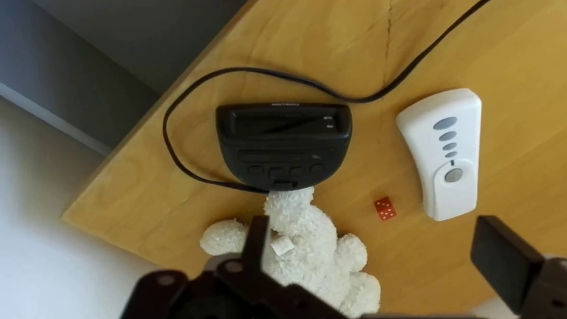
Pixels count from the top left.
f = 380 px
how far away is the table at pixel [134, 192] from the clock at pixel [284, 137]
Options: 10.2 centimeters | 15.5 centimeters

15.5 centimeters

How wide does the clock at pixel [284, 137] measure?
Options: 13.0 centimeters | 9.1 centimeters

9.1 centimeters

